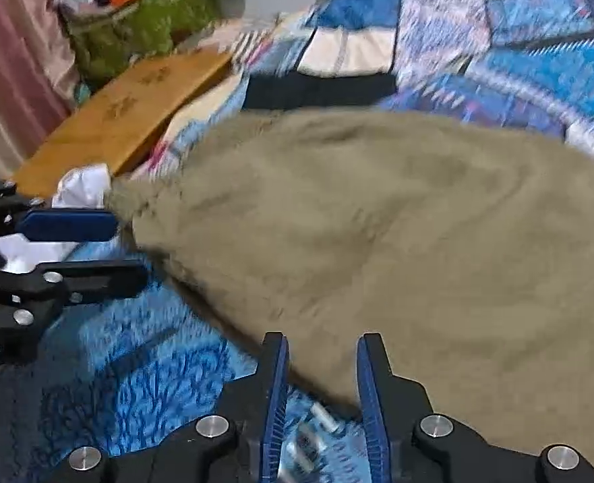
Find the distance between the surface at (288, 145) and the surface at (3, 412). Report lengths in inches. A rough figure will do.
10
Which has the lower depth value, the surface at (274, 102) or the wooden board at pixel (129, 110)?
surface at (274, 102)
What's the camera's distance to the surface at (134, 208), in inches? A rough figure will do.
10
Can you tell how far the surface at (192, 46) is from the camera, in inches? A rough figure will do.
42
